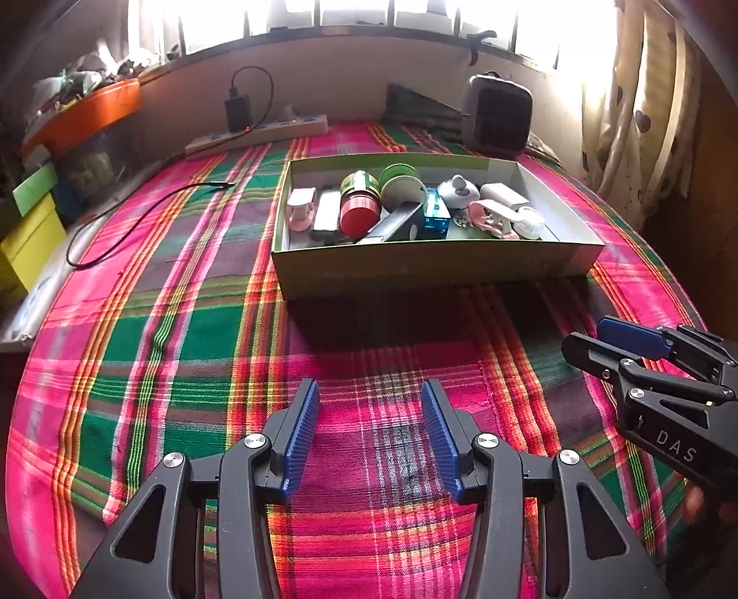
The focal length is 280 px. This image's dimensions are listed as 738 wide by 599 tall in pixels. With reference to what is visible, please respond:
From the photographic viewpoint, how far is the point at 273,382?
0.13 meters

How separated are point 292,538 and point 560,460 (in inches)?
3.98

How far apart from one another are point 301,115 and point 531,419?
1.899 ft

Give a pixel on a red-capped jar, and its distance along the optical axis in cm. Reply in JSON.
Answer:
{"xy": [360, 213], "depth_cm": 17.8}

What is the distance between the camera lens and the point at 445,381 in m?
0.13

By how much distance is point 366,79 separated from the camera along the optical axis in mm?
412

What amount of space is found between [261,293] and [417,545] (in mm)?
158

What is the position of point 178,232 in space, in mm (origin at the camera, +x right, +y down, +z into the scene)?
(-179, -77, 217)

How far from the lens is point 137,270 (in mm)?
185

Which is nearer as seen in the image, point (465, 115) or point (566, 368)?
point (566, 368)

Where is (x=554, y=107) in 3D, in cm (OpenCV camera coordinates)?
(45.8, -50.9, 44.4)

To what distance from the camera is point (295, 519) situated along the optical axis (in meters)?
0.09

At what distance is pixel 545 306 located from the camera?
16.7 cm

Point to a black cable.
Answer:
(137,225)

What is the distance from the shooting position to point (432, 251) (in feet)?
0.49

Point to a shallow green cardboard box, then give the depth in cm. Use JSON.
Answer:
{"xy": [434, 269], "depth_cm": 15.9}

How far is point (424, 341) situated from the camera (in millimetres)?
148

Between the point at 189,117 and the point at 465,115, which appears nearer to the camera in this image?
the point at 465,115

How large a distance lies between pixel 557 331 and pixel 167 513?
0.675 ft

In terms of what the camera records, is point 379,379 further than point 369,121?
No
